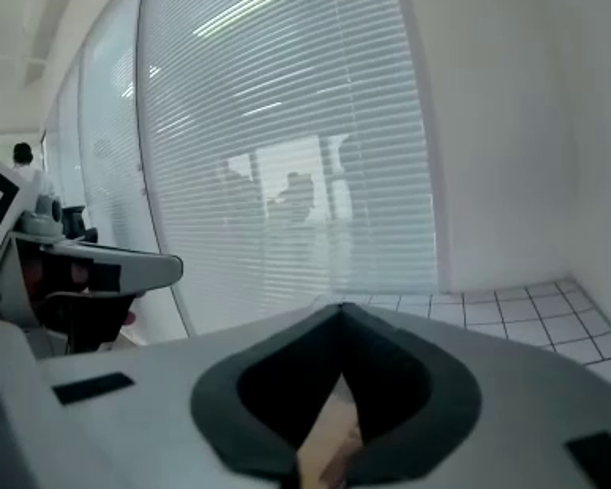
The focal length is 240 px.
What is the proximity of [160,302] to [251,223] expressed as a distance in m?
0.787

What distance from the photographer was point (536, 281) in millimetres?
366

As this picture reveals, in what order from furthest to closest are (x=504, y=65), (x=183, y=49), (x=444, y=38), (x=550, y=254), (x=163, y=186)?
(x=163, y=186)
(x=183, y=49)
(x=550, y=254)
(x=444, y=38)
(x=504, y=65)

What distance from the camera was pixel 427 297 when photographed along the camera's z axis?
0.478 meters

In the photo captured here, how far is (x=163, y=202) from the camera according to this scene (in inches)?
35.17

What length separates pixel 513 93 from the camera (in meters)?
0.272

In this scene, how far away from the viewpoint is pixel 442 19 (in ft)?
0.905

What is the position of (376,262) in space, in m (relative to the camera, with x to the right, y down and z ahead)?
(0.166, 0.046, 0.553)

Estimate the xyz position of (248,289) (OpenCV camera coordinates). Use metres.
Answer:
(-0.185, 0.148, 0.795)

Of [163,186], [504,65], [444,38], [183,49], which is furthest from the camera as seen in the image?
[163,186]

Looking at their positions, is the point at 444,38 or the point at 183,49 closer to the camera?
the point at 444,38

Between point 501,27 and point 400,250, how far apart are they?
20.29 inches

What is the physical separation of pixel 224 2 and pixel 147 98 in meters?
0.501

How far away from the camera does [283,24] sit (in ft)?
1.440

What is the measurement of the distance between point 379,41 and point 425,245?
1.503 ft

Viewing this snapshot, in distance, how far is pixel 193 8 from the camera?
539mm

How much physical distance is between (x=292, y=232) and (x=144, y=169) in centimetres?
75.3

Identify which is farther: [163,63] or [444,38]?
[163,63]

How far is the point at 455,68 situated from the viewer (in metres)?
0.307

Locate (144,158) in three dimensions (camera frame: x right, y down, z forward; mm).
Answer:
(-686, -324, 877)

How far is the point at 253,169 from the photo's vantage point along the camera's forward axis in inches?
25.06

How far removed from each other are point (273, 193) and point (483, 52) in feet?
1.919

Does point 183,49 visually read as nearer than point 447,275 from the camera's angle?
No
